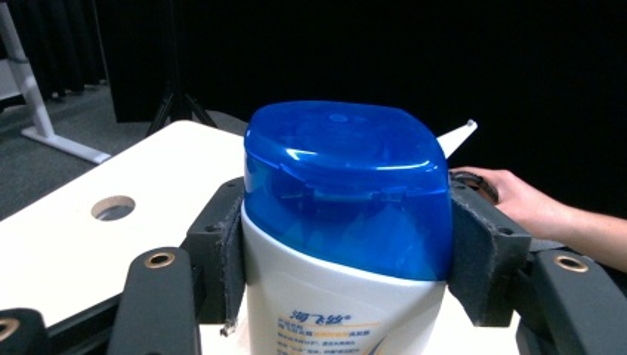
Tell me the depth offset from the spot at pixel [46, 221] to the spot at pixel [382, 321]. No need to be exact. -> -30 centimeters.
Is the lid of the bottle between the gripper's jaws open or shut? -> It is shut.
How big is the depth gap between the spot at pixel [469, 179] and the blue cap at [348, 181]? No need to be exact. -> 31 centimeters.
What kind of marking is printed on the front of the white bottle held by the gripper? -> It has printed Chinese characters, with large blue ones above lines of smaller text.
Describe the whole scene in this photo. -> A black gripper holds a white bottle with a blue top in front of a white table. A person's hand and forearm reach in from the right, holding something dark. The background is mostly black, with a grey floor visible on the left.
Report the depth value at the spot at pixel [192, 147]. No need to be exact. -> 54 centimeters.
